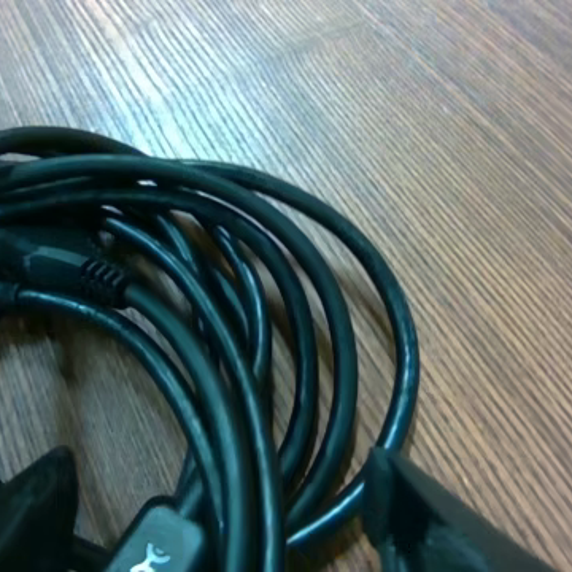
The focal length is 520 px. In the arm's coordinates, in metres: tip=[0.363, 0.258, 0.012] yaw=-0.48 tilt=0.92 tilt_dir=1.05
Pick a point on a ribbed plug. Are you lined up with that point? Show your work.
Ribbed plug: at (69, 274)
Spot straight below the gripper: (227, 473)
Gap right in the picture: about -0.037 m
Gap up in the picture: about 0.044 m
Picture right, in the arm's axes = (cos(yaw), sin(yaw)) = (cos(-0.48), sin(-0.48)) = (0.887, -0.462)
Picture up, in the arm's axes = (-sin(yaw), cos(yaw)) = (0.462, 0.887)
Move = gap right * picture right + gap up * picture up = -0.037 * (0.887, -0.462) + 0.044 * (0.462, 0.887) = (-0.012, 0.056) m
Goal = tip + move = (0.363, 0.258) + (-0.012, 0.056) = (0.351, 0.314) m
Length of the move = sqrt((-0.012)^2 + 0.056^2) = 0.057 m
Lined up (within 0.02 m)? 0.057 >= 0.02, so no
